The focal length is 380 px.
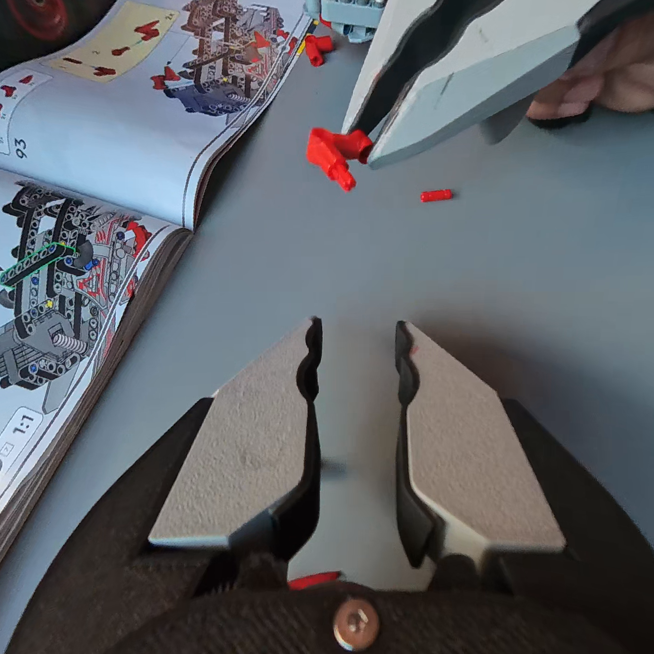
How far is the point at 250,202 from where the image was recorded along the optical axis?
0.682 feet

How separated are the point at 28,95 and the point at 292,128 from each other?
0.429 ft

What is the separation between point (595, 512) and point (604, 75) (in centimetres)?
21.3

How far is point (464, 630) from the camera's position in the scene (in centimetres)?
4.4

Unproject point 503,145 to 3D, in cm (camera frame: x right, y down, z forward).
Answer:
(9.8, -9.7, 20.8)

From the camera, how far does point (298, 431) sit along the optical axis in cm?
8.3

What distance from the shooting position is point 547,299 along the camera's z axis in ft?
0.559

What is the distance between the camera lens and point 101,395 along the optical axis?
0.570 feet

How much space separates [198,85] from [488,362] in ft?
0.733

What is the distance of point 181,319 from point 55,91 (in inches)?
5.51

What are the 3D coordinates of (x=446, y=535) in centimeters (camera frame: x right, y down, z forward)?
(2.1, 3.7, 6.2)

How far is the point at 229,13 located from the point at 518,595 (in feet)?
1.089

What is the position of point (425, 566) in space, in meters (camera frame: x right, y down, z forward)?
(0.038, 0.091, 0.133)

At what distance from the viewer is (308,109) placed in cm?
23.0

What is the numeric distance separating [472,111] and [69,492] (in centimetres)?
20.2

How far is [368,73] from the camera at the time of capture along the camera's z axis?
0.127 meters

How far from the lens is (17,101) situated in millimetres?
216

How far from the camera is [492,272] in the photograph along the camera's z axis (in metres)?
0.179
